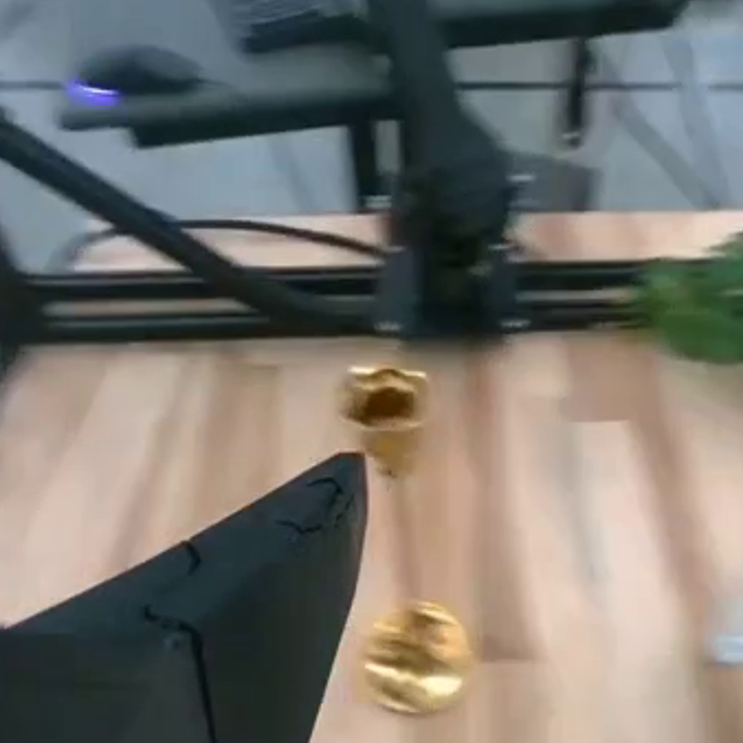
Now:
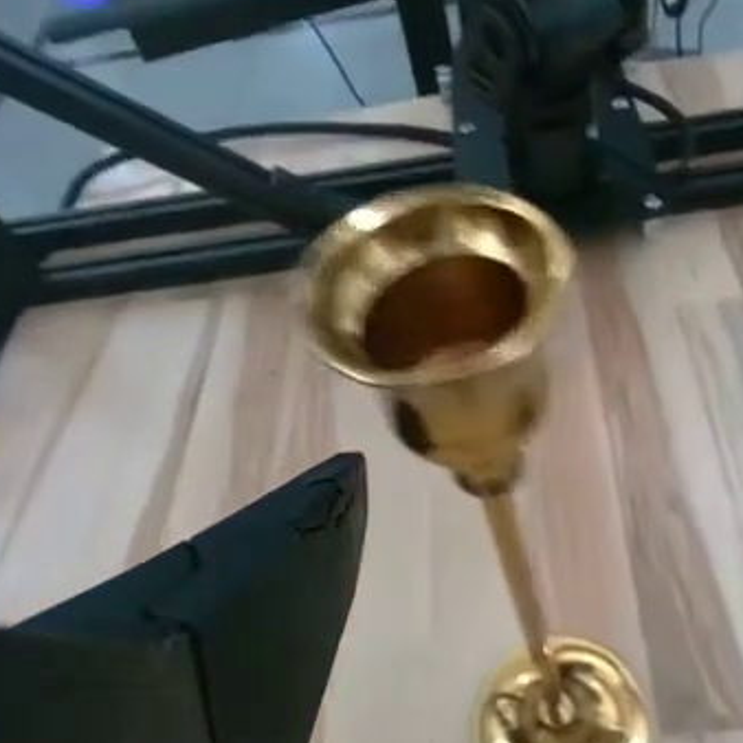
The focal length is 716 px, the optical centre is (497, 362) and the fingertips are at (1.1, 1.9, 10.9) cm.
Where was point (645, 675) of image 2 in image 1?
[471, 626]
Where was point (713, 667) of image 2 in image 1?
[519, 623]
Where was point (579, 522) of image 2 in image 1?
[440, 529]
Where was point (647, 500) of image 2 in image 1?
[487, 519]
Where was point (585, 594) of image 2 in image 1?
[438, 574]
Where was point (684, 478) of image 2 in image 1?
[514, 507]
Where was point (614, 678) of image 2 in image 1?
[450, 627]
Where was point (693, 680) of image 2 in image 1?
[505, 630]
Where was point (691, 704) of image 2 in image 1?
[498, 645]
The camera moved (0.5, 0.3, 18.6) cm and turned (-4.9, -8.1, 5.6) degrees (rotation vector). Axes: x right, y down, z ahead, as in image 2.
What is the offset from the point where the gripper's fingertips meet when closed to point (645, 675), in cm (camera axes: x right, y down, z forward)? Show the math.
Same point in image 1: (471, 626)
Lens distortion: small
Without the rotation = (471, 626) rotated by (4.9, 8.1, -5.6) degrees = (594, 556)
Disparity in y = 556 − 675 = -119 px
Pixels from centre = 556 − 362 = 194 px
Depth = (focal length × move down − pixels from centre × move ahead) / disparity = (716 × 0.3 − 194 × 18.6) / (-119) = (214.8 − 3608.4) / (-119) = -3393.6 / (-119) = 28.5 cm
Right of the camera = (x − centre x) × depth / focal length = (645 − 497) × 28.5 / 716 = 5.9 cm
Down from the camera = (y − centre y) × depth / focal length = (675 − 362) × 28.5 / 716 = 12.5 cm
From the fingertips = (right, down, depth) − fingertips = (5.9, 12.5, 28.5) − (1.1, 1.9, 10.9) = (4.8, 10.6, 17.6) cm
Would the fingertips close on that exact spot? no
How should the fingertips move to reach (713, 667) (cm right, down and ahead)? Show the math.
Same point in image 1: (519, 623)
Lens distortion: small
Without the rotation = (519, 623) rotated by (4.9, 8.1, -5.6) degrees = (642, 551)
Disparity in y = 551 − 667 = -116 px
Pixels from centre = 551 − 362 = 189 px
Depth = (focal length × move down − pixels from centre × move ahead) / disparity = (716 × 0.3 − 189 × 18.6) / (-116) = (214.8 − 3515.4) / (-116) = -3300.6 / (-116) = 28.5 cm
Right of the camera = (x − centre x) × depth / focal length = (713 − 497) × 28.5 / 716 = 8.6 cm
Down from the camera = (y − centre y) × depth / focal length = (667 − 362) × 28.5 / 716 = 12.1 cm
From the fingertips = (right, down, depth) − fingertips = (8.6, 12.1, 28.5) − (1.1, 1.9, 10.9) = (7.5, 10.2, 17.6) cm
Would the fingertips close on that exact spot? no
